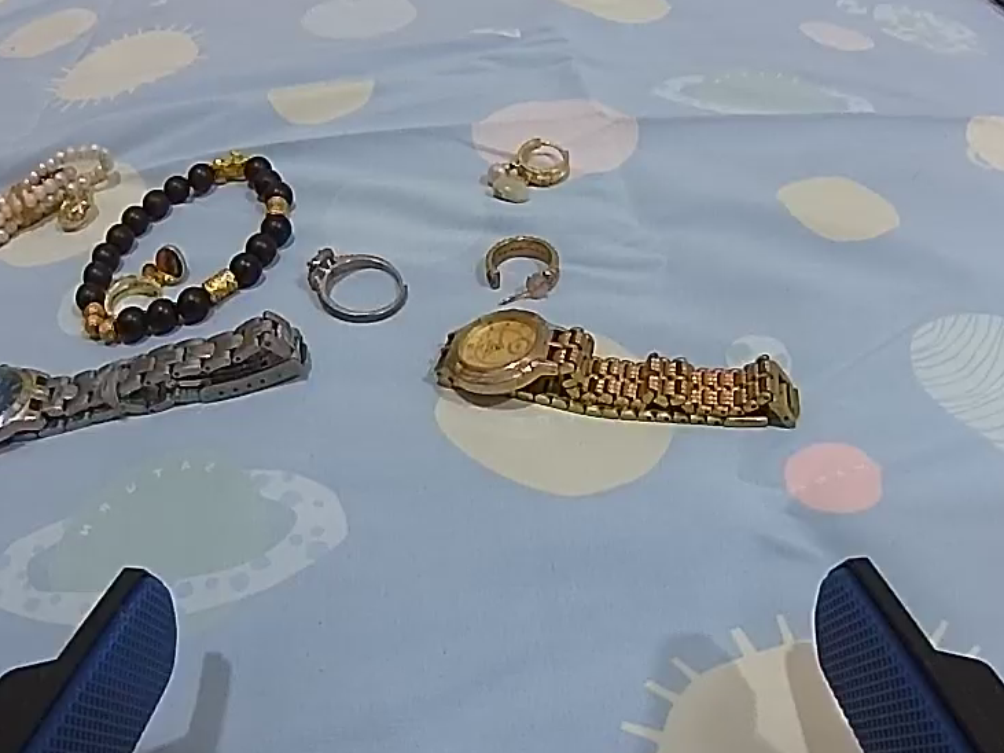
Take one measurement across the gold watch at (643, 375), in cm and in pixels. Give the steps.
Physical size ≈ 7.5 cm
Edge pixels: (444, 345), (799, 399)
Apparent size = √((799 - 444)² + (399 - 345)²) = 359 px
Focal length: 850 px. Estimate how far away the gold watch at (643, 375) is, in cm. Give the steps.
Distance from the camera = focal length · physical size / apparent size = 850 · 7.5 / 359 = 17.8 cm
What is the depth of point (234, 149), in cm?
24.7
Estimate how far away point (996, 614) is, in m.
0.13
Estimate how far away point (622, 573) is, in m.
0.14
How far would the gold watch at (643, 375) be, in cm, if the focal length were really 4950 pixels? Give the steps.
Distance from the camera = focal length · physical size / apparent size = 4950 · 7.5 / 359 = 103.4 cm
